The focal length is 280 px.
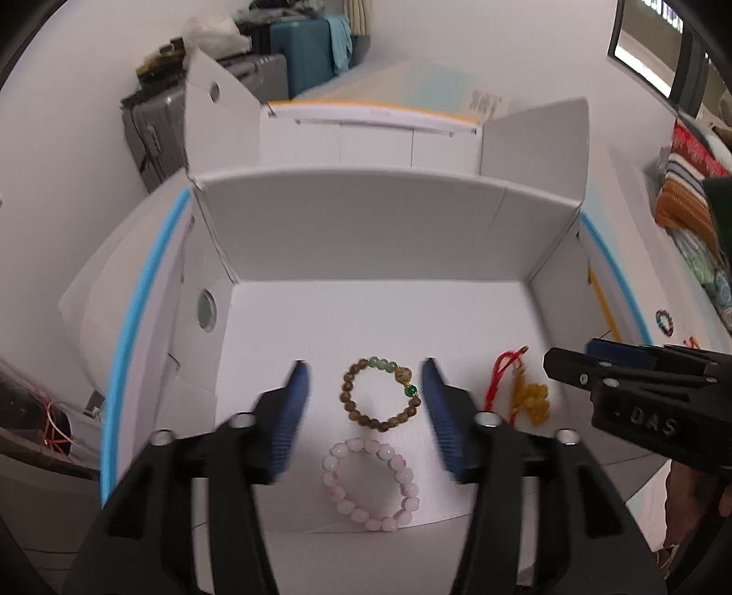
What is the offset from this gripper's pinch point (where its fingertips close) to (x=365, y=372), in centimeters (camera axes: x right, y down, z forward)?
(0.2, 2.3, 9.3)

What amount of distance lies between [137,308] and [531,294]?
0.352 m

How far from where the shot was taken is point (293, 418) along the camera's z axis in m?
0.086

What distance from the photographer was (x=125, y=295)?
0.748 feet

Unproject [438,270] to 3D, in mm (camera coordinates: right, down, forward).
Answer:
(73, -30, 266)

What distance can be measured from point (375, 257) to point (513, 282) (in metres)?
0.166

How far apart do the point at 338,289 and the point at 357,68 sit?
100.7 centimetres

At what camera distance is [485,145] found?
366mm

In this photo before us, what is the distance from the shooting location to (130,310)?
0.348 feet

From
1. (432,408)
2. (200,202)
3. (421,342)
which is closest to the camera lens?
(432,408)

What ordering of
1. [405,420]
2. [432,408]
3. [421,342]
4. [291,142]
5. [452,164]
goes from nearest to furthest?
[432,408], [405,420], [421,342], [291,142], [452,164]

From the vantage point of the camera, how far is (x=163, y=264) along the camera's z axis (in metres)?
0.132

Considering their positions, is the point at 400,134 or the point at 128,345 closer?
the point at 128,345

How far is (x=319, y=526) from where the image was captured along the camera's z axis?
15.4 centimetres

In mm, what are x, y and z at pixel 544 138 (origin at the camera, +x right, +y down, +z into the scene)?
(207, -186, 232)

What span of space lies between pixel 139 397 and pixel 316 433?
13.1cm

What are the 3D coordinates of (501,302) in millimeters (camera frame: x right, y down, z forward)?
(145, 2, 271)

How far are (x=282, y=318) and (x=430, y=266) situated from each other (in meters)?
0.145

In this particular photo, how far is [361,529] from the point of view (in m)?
0.154

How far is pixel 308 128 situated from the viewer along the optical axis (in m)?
0.341

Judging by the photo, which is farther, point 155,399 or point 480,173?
point 480,173

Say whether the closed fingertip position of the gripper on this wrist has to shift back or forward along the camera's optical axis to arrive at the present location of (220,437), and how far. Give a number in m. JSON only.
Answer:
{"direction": "back", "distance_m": 0.066}

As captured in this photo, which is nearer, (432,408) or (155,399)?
(432,408)

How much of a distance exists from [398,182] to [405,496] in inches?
8.94

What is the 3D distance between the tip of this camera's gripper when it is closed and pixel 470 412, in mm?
61

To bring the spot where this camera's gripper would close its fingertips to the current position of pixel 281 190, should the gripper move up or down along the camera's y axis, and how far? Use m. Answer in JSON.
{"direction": "up", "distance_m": 0.112}

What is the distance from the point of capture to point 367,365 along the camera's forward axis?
0.225m
